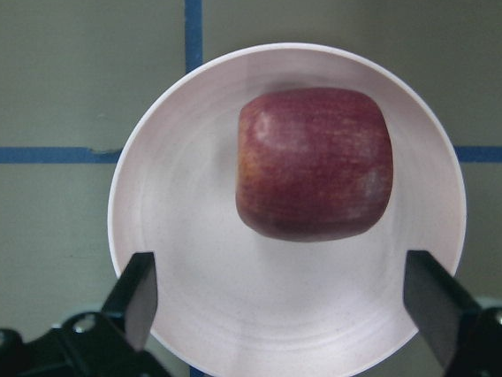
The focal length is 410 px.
Input: Imagine the robot picked up the apple and placed it at the plate located at (254, 305). Would it have moved the object closer to the camera or farther from the camera?
Output: Farther
Input: In terms of width, is the apple larger than 3 cm? True or false?
Output: True
Input: From the plate located at (254, 305), is the apple down or up in the frame?
Output: Up
